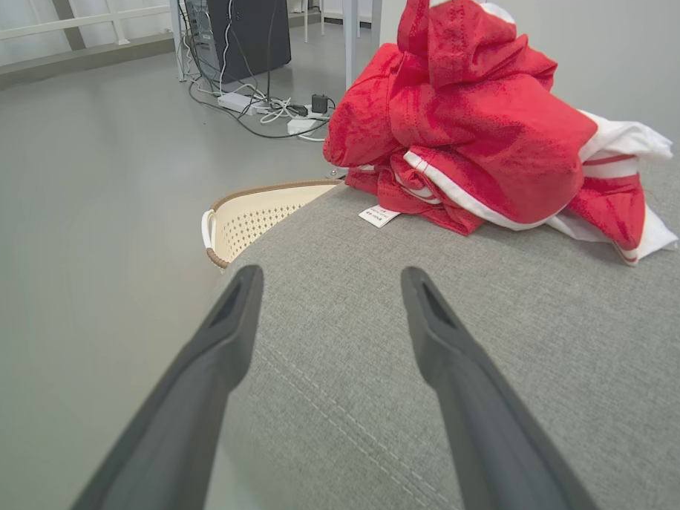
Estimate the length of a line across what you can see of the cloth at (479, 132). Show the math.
True span: about 23.1 cm
Edge pixels: (371, 61), (658, 249)
Span in pixels = sqrt((658 - 371)^2 + (249 - 61)^2) = 343 px
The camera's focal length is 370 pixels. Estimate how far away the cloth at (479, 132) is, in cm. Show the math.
Distance = focal length * true span / span in pixels = 370 * 23.1 / 343 = 24.9 cm
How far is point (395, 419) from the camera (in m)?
0.173
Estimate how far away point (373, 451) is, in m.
0.169
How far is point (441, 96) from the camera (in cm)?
22.8
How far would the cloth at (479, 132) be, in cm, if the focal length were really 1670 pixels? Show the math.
Distance = focal length * true span / span in pixels = 1670 * 23.1 / 343 = 112.5 cm
